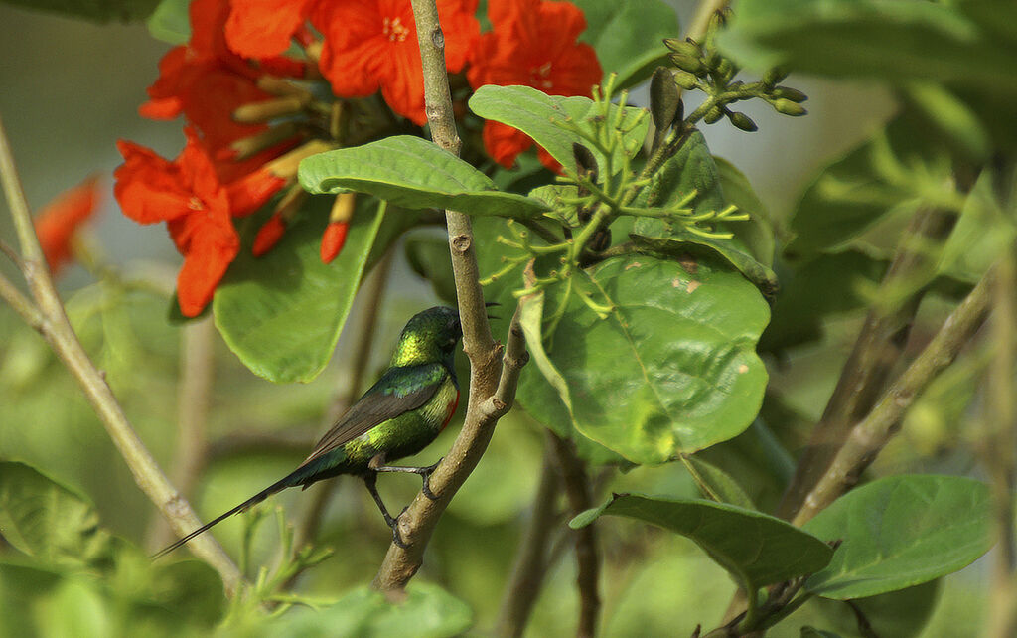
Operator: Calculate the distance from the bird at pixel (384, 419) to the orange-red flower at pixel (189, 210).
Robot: around 4.6 in
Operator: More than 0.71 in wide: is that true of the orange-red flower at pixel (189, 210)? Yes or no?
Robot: yes
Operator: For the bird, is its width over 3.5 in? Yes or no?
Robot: no
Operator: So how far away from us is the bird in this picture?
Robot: around 22.0 in
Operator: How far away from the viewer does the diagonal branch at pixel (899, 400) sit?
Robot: around 18.0 in
